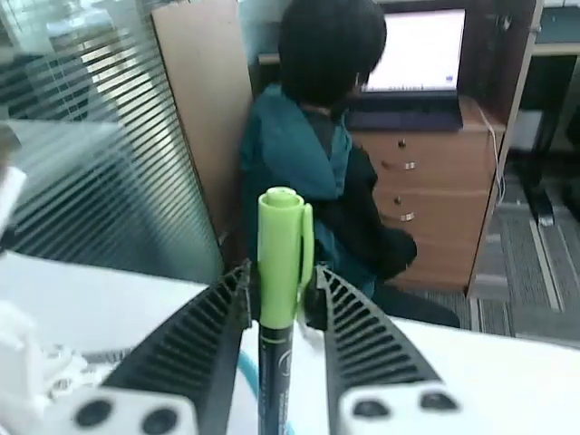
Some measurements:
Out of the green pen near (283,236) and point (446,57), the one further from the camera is point (446,57).
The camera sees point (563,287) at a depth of 152.0 cm.
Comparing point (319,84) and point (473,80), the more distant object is point (473,80).
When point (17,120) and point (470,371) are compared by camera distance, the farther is point (17,120).
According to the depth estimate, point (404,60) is 154.3 cm from the camera.
